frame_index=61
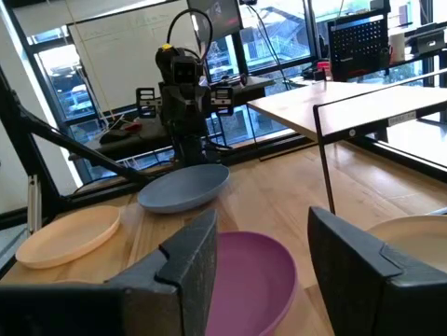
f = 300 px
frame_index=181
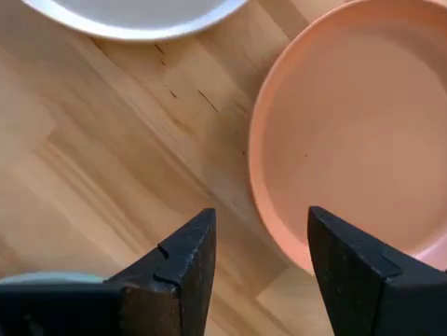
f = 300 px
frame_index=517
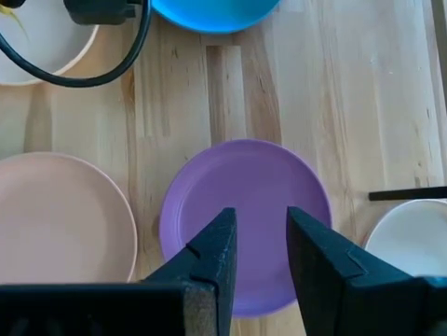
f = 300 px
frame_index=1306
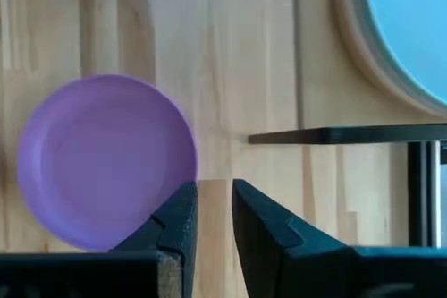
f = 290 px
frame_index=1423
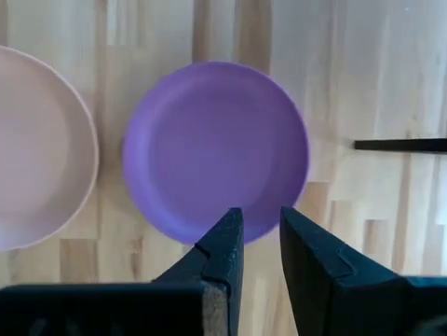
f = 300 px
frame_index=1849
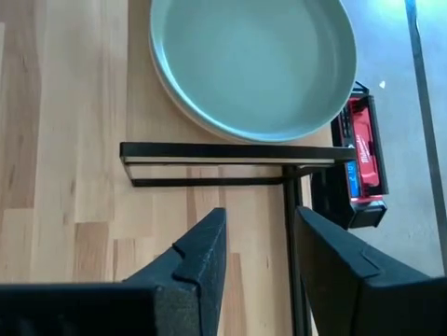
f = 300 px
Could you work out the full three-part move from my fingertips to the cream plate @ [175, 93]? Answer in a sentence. To land the fingertips on the cream plate @ [175, 93], translate the gripper 2.2 inches to the left, 1.1 inches up and 5.5 inches forward.
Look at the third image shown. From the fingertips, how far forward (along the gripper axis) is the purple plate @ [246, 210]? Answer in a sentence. Projected onto the approach axis, the distance from the fingertips to the purple plate @ [246, 210] comes to 8.9 inches.
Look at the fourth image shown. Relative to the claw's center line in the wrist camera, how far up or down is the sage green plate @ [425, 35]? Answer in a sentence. The vertical component of the sage green plate @ [425, 35]'s offset from the gripper axis, in the wrist image, is 2.2 inches up.
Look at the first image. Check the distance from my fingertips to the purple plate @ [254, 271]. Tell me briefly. Distance from the fingertips to the purple plate @ [254, 271]: 11.0 inches.
